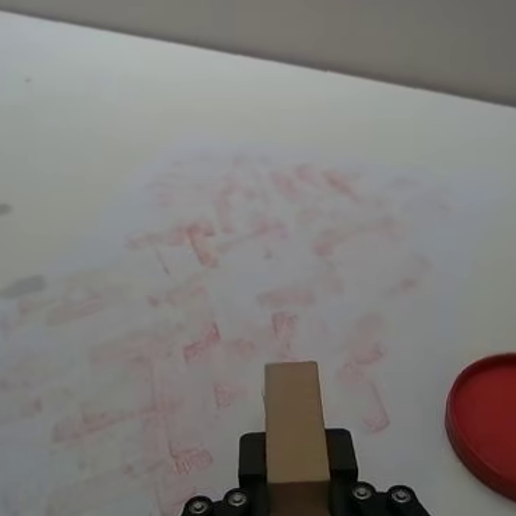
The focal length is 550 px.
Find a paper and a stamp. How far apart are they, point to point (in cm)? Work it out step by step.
Paper: pixel (186, 334), depth ≈ 24.0 cm
Stamp: pixel (295, 445), depth ≈ 15.7 cm
Gap across the image ≈ 5.3 cm
Depth gap = 24.0 − 15.7 = 8.3 cm
Total distance = √(gap across the image² + depth gap²) = √(5.3² + 8.3²) = 9.8 cm
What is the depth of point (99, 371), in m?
0.224
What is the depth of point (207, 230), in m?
0.300
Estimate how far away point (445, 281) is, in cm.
26.8
